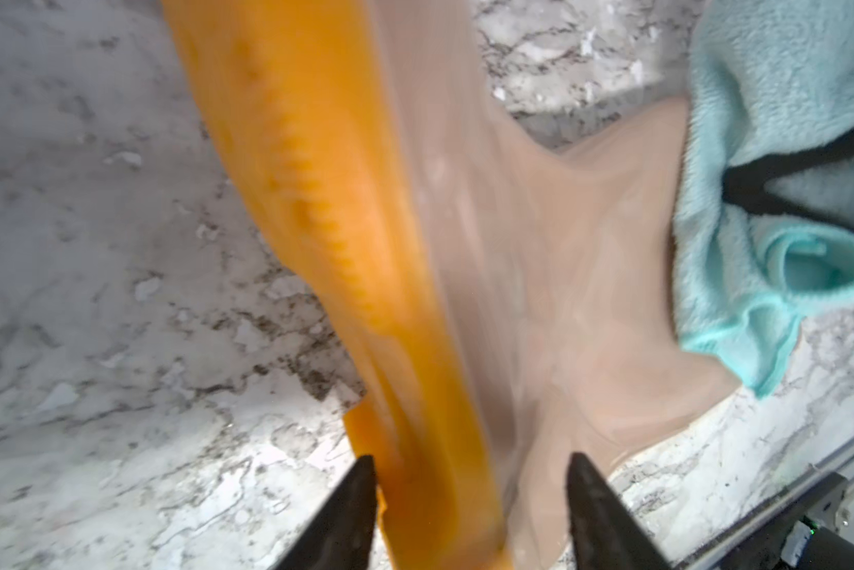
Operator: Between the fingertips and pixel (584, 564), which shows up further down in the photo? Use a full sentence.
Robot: Pixel (584, 564) is further down in the photo.
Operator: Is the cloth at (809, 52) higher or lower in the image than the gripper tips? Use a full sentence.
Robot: The cloth at (809, 52) is higher in the image.
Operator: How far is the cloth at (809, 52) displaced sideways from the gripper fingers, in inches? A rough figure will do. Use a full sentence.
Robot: Measured sideways from the fingers, the position of the cloth at (809, 52) is 5 inches right.
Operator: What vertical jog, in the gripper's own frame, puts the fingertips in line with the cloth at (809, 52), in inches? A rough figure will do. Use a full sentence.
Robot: To line the gripper up with the cloth at (809, 52) in its own frame, it must move 4 inches up.
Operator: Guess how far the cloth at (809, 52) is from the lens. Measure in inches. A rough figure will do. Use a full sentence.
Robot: The depth at the cloth at (809, 52) is 5 inches.
